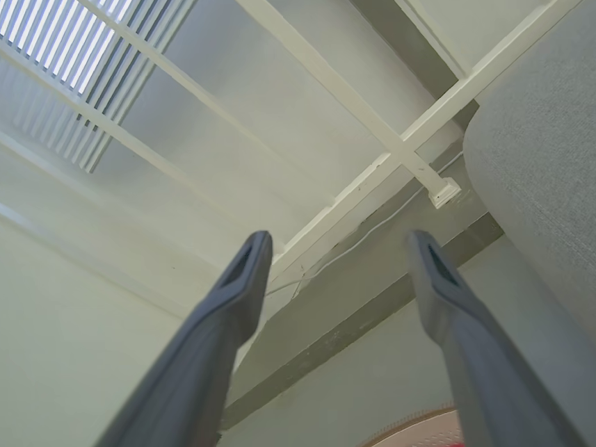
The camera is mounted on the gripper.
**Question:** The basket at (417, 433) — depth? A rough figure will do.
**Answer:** 18 inches

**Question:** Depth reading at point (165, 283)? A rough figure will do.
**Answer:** 43 inches

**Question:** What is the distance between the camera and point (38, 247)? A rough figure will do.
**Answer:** 37 inches

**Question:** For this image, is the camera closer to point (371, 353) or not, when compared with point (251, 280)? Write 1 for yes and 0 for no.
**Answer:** 0

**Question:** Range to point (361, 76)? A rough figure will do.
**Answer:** 36 inches

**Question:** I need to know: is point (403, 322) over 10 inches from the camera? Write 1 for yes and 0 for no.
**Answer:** 1

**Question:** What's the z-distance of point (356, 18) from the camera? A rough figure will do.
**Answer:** 33 inches

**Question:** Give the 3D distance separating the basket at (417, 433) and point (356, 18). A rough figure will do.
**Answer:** 35 inches

